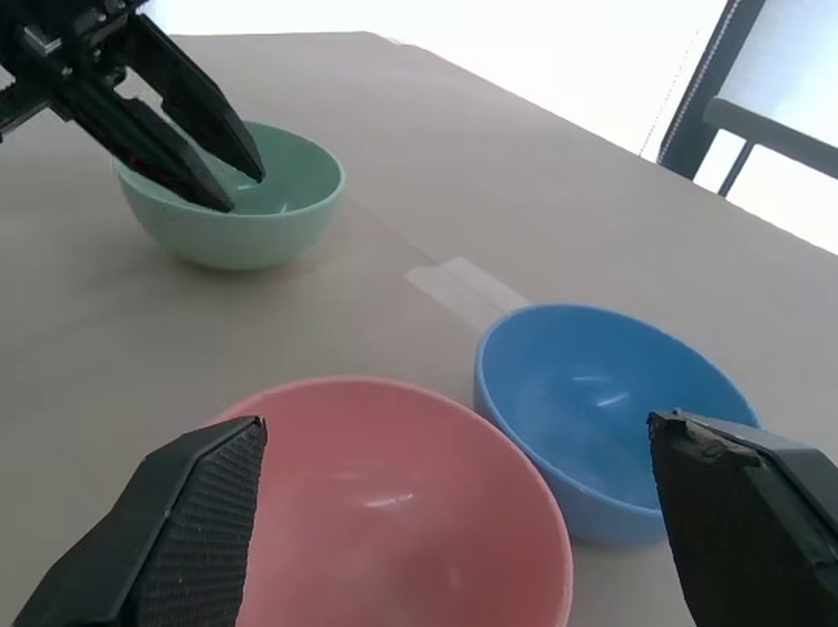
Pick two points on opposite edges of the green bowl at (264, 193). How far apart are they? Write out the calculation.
Real size ≈ 12.4 cm
Endpoints: (145, 227), (343, 172)
Apparent size = sqrt((343 - 145)^2 + (227 - 172)^2) = 205 px
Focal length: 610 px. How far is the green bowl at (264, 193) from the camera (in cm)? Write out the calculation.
Depth = focal length * real size / apparent size = 610 * 12.4 / 205 = 36.9 cm
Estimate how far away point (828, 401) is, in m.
0.40
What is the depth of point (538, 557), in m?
0.21
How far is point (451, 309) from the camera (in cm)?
39.4
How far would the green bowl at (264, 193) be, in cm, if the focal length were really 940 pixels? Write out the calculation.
Depth = focal length * real size / apparent size = 940 * 12.4 / 205 = 56.9 cm
